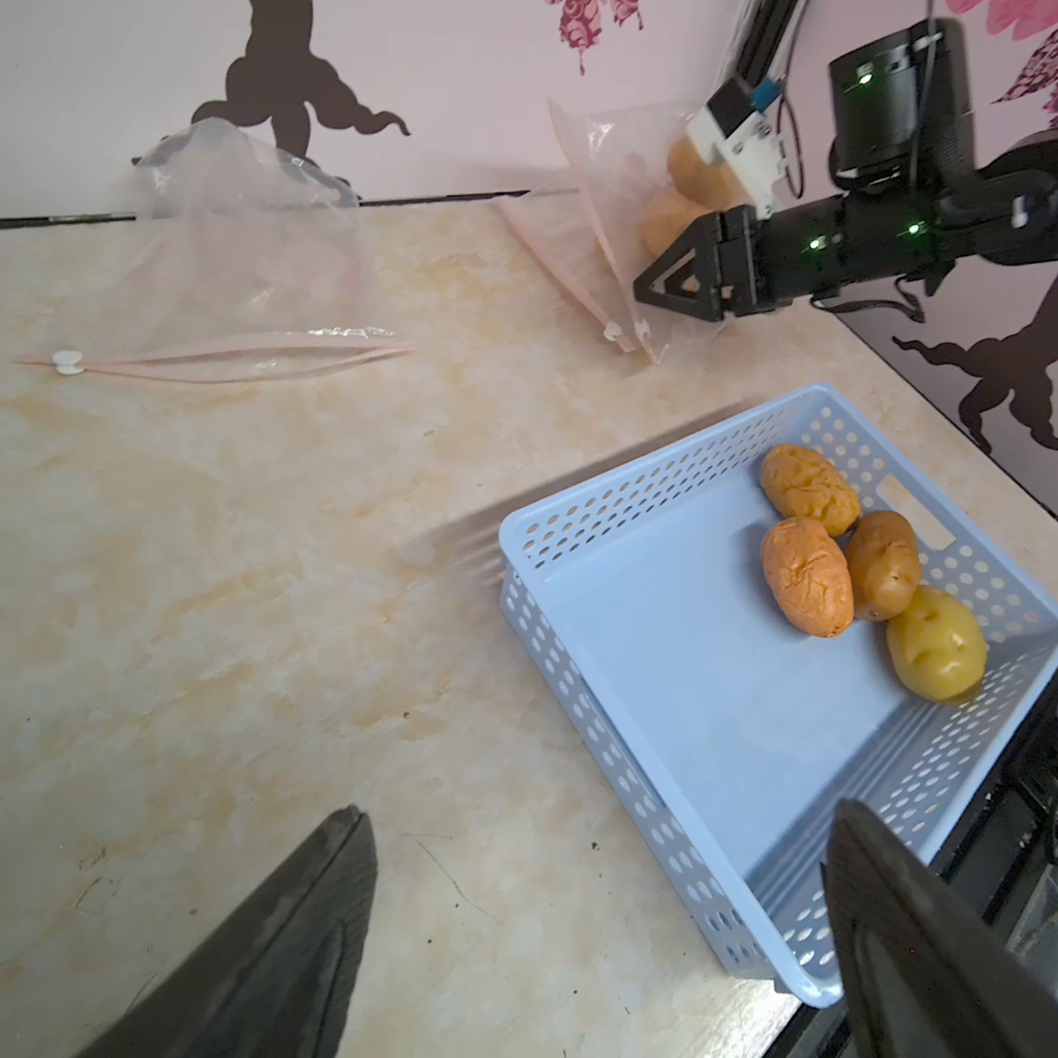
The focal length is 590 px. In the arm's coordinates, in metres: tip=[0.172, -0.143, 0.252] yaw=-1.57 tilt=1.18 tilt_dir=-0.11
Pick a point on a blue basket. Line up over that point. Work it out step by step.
Blue basket: at (740, 721)
Spot straight below the gripper: (459, 969)
Error right in the image ≈ 0.167 m
Error up in the image ≈ 0.126 m
Image right, in the arm's axes = (cos(yaw), sin(yaw)) = (cos(-1.57), sin(-1.57)) = (0.001, -1.000)
Image up, in the arm's axes = (-sin(yaw), cos(yaw)) = (1.000, 0.001)
Move = error right · image right + error up · image up = 0.167 · (0.001, -1.000) + 0.126 · (1.000, 0.001) = (0.126, -0.167) m
Target = tip + move = (0.172, -0.143) + (0.126, -0.167) = (0.298, -0.310) m
Length of the move = √(0.126² + (-0.167)²) = 0.209 m
Lined up already (within 0.02 m)? 0.209 ≥ 0.02, so no
